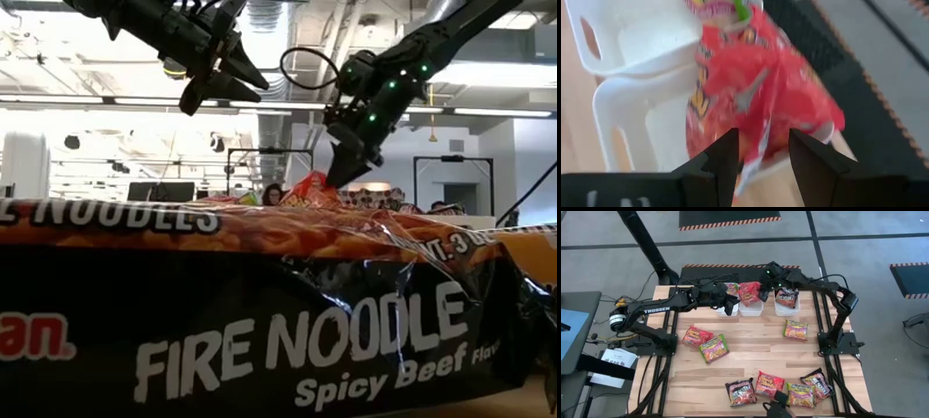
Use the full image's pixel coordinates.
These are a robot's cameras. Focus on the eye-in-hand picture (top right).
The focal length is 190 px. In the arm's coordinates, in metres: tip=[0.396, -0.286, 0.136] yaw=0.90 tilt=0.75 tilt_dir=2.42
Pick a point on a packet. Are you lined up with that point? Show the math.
Packet: at (759, 144)
Going straight down, the gripper lands at: (759, 146)
Error right in the picture ≈ 0.000 m
Error up in the picture ≈ 0.001 m
Picture right, in the arm's axes = (cos(yaw), sin(yaw)) = (cos(0.90), sin(0.90)) = (0.622, 0.783)
Picture up, in the arm's axes = (-sin(yaw), cos(yaw)) = (-0.783, 0.622)
Move = error right × picture right + error up × picture up = 0.000 × (0.622, 0.783) + 0.001 × (-0.783, 0.622) = (-0.001, 0.001) m
New position = tip + move = (0.396, -0.286) + (-0.001, 0.001) = (0.395, -0.285) m
Length of the move = √((-0.001)² + 0.001²) = 0.001 m
Lined up (within 0.02 m)? 0.001 < 0.02, so yes
